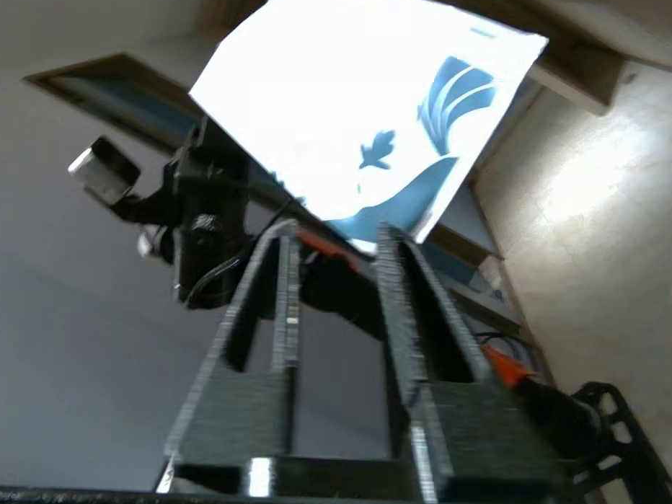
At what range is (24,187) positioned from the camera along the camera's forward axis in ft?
3.443

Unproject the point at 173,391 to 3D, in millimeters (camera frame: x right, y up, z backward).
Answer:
(-321, -275, -900)

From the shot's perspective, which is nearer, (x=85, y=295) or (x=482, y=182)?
(x=85, y=295)

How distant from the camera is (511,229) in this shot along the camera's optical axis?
88.91 inches

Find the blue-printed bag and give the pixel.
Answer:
(354, 97)

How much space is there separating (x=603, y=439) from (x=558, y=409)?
0.085 meters

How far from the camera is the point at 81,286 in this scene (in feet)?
3.126

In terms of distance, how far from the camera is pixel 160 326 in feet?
3.242

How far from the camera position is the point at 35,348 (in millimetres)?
816

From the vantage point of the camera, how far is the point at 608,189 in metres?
1.813

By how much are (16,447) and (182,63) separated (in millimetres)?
1774

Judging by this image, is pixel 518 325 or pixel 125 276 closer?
pixel 125 276

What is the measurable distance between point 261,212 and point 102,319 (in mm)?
683

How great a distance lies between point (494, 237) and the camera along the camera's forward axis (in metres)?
2.364

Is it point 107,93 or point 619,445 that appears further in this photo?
point 107,93

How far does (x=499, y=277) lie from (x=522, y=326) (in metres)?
0.268

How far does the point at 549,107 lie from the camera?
98.59 inches

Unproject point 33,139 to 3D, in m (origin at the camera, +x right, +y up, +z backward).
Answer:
(-0.805, 0.300, -1.181)
